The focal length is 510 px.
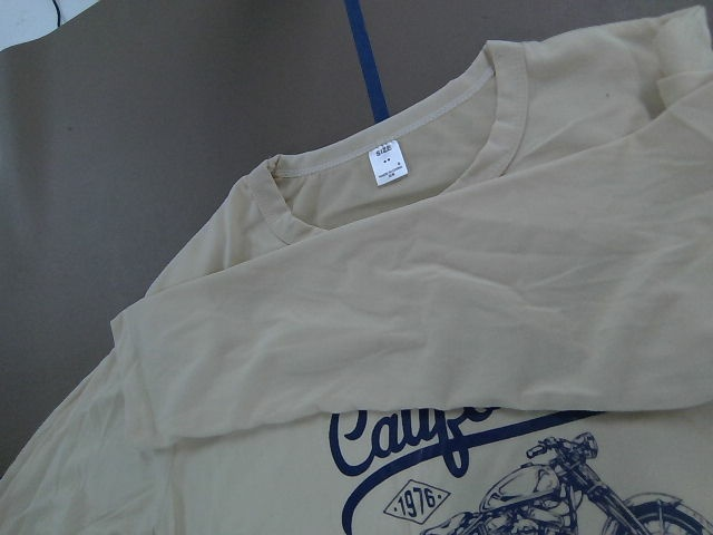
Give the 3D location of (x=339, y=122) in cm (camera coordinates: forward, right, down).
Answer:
(35.0, -1.3, -9.8)

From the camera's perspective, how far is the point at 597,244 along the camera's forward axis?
0.870 feet

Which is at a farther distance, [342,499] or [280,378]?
[280,378]

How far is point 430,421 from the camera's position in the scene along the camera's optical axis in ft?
0.944

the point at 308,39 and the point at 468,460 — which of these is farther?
the point at 308,39

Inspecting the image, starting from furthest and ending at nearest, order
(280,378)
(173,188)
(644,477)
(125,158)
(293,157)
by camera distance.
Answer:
(125,158), (173,188), (293,157), (280,378), (644,477)

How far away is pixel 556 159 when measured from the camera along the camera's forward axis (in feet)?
0.931

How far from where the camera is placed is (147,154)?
41.9 centimetres

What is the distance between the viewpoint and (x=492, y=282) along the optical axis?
0.284 m

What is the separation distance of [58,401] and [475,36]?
1.341 ft

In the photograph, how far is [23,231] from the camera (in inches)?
18.26

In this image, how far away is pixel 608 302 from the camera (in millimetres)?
256

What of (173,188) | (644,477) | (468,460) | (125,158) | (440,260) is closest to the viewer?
(644,477)

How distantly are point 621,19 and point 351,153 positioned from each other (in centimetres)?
17.2

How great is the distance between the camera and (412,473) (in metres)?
0.286

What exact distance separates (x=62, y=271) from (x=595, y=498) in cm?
42.2

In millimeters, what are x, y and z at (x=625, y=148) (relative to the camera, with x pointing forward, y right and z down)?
(269, 140, -61)

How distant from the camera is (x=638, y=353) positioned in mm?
242

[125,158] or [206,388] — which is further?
[125,158]

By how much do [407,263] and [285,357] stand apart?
0.316 feet

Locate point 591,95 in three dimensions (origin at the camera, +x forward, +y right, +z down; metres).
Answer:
(0.285, 0.129, -0.094)

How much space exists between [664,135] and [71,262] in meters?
0.433

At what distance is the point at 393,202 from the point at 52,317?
0.307 metres
